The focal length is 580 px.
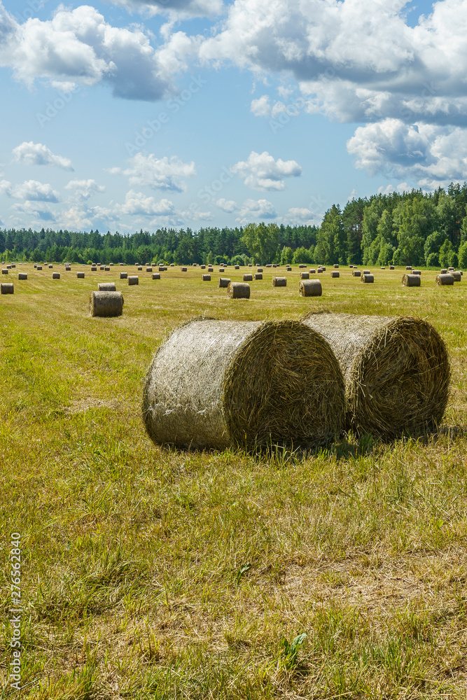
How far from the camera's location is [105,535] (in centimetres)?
510

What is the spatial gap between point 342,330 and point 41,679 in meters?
6.63

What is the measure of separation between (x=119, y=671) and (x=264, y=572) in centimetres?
149

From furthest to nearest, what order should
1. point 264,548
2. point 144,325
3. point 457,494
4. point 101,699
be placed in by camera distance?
point 144,325 > point 457,494 > point 264,548 > point 101,699

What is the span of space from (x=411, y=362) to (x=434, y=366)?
387 mm

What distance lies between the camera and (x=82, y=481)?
6344 mm

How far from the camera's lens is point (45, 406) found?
383 inches

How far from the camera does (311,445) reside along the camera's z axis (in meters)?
7.87

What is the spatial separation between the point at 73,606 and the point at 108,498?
1.84 metres

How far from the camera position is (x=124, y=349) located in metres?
15.4

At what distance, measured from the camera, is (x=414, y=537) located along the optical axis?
505cm

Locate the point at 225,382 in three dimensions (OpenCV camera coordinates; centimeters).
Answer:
(-11, 41, 723)

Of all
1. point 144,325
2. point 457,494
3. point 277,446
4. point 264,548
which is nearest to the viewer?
point 264,548

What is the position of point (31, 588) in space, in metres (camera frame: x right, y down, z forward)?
(-1.50, 1.78, 4.29)

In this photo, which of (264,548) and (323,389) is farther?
(323,389)

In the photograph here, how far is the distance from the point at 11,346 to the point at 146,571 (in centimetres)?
1266

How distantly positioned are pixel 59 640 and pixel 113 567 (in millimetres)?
874

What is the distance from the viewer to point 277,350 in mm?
7699

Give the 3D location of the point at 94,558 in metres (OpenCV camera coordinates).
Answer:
(-1.14, 1.71, 4.71)

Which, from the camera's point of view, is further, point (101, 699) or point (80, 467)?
point (80, 467)

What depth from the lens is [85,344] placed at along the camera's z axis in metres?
16.4

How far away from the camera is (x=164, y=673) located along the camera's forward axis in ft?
11.3
